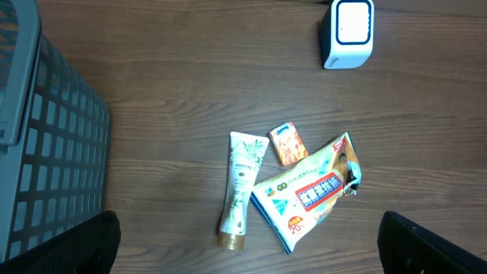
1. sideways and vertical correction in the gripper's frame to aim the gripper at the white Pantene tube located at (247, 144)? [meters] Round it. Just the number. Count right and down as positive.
+0.01, +0.15
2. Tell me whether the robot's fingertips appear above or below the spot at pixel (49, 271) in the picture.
above
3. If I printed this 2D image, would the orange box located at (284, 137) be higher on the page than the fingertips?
yes
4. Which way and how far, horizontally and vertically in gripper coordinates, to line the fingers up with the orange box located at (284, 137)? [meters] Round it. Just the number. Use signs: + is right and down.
+0.08, +0.14
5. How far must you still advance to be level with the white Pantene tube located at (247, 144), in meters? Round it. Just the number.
0.36
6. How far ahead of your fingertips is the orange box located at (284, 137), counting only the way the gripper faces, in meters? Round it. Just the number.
0.36
